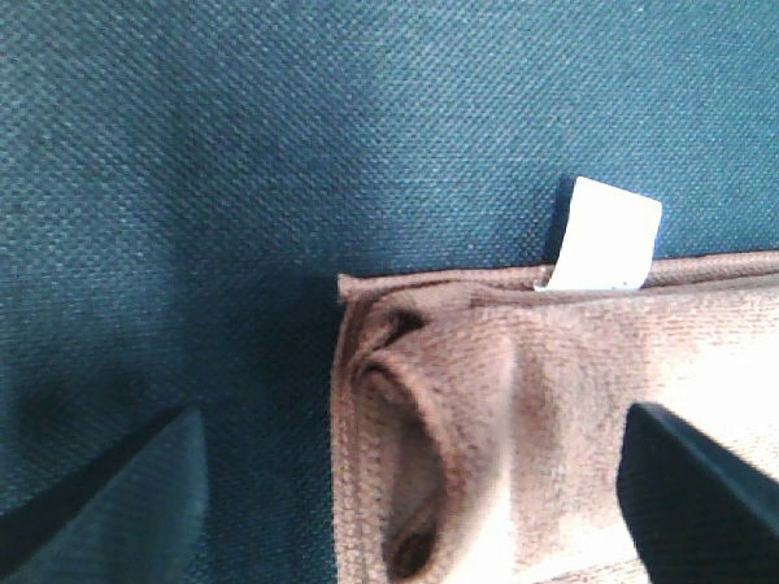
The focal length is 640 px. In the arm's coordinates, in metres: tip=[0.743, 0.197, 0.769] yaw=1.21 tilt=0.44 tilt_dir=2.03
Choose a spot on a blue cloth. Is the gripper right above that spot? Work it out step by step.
Blue cloth: pixel (209, 156)
Where the gripper would land: (398, 438)
Gap right in the image ≈ -0.035 m
Gap up in the image ≈ 0.057 m
Image right, in the arm's axes = (cos(yaw), sin(yaw)) = (cos(1.21), sin(1.21)) = (0.353, 0.936)
Image up, in the arm's axes = (-sin(yaw), cos(yaw)) = (-0.936, 0.353)
Move = gap right × image right + gap up × image up = -0.035 × (0.353, 0.936) + 0.057 × (-0.936, 0.353) = (-0.066, -0.013) m
Goal = tip + move = (0.743, 0.197) + (-0.066, -0.013) = (0.677, 0.184) m
Length of the move = √((-0.066)² + (-0.013)²) = 0.067 m
Lined up (within 0.02 m)? 0.067 ≥ 0.02, so no
